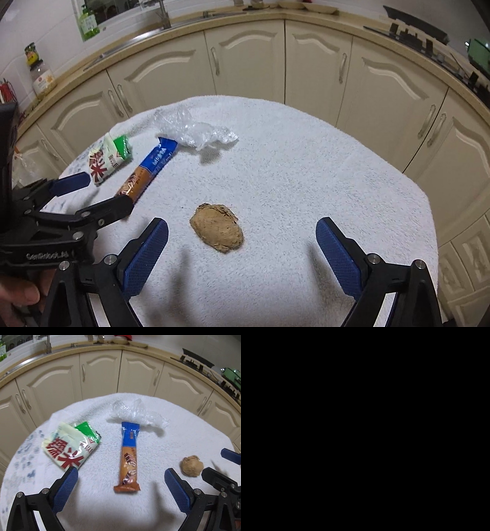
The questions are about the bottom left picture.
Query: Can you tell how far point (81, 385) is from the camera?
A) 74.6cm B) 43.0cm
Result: A
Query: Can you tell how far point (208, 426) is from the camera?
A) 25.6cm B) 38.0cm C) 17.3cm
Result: A
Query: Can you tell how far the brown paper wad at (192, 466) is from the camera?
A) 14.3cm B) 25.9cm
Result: A
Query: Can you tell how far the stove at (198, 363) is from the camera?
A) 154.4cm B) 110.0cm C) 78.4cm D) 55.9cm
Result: D
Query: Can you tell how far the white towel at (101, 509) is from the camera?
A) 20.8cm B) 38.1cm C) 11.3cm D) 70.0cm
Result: C
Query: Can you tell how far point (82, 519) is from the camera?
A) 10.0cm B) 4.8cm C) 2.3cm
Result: A
